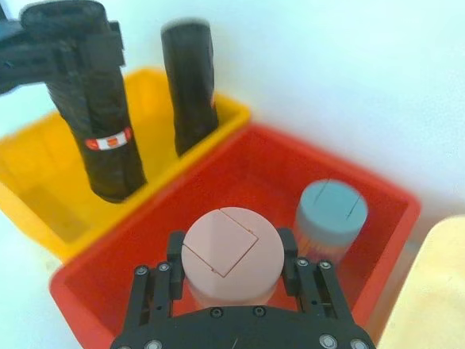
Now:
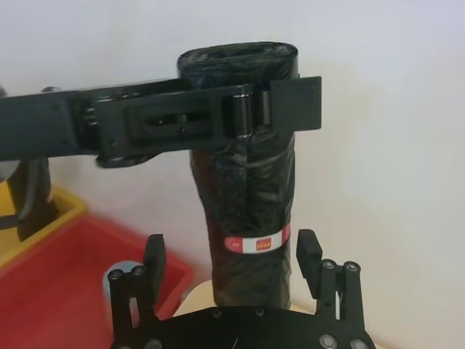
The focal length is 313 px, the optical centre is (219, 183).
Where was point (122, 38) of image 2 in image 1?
out of view
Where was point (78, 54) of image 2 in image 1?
out of view
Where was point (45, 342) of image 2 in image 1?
hidden
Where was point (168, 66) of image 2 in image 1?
out of view
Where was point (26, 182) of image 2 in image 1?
[189, 74]
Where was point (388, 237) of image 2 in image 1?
out of view
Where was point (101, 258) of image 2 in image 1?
[269, 178]
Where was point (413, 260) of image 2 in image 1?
out of view
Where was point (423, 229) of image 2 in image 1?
out of view
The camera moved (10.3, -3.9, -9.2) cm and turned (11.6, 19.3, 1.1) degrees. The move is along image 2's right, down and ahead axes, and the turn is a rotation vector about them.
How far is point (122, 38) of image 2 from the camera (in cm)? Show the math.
Match in image 1: out of view, so can't triangulate
Depth ≈ 31.3 cm
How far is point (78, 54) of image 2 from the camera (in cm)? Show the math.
Match in image 1: out of view, so can't triangulate
Depth ≈ 34.4 cm
